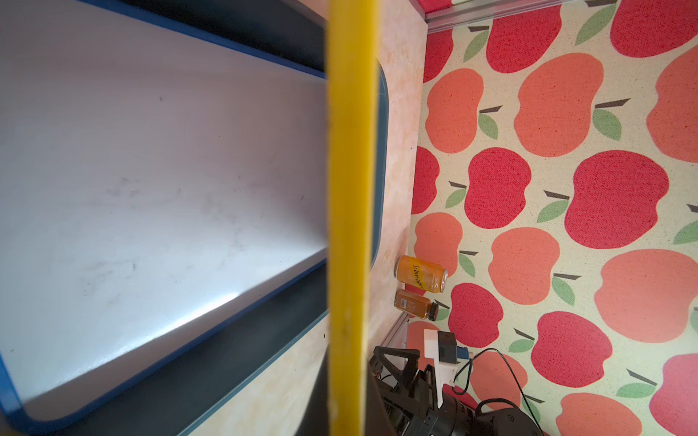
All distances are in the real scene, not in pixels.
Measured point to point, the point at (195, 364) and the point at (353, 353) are 175 millimetres apart.
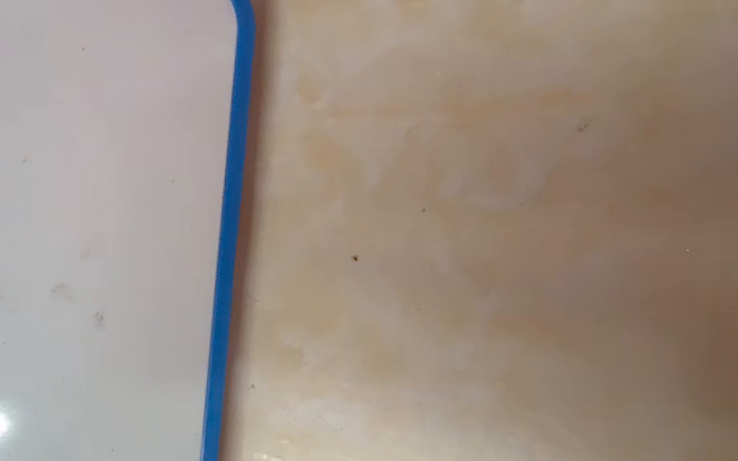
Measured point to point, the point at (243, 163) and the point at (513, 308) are 87 millimetres apart.
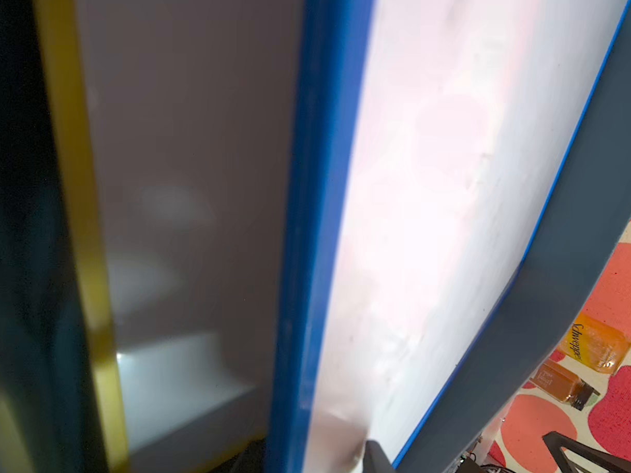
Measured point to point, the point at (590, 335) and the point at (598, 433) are 292 millimetres apart.
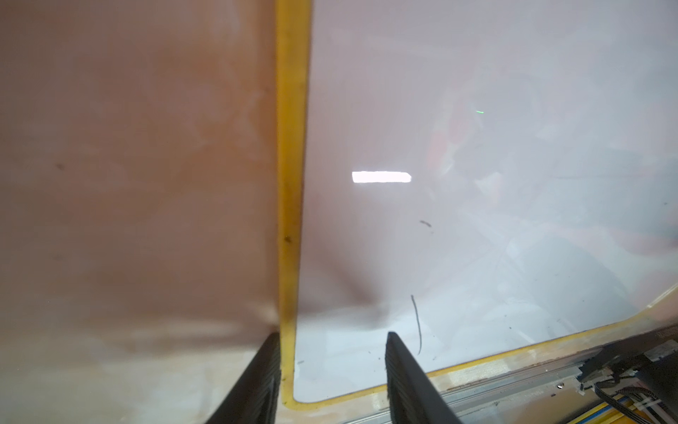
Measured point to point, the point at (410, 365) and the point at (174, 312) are 75 millimetres apart.
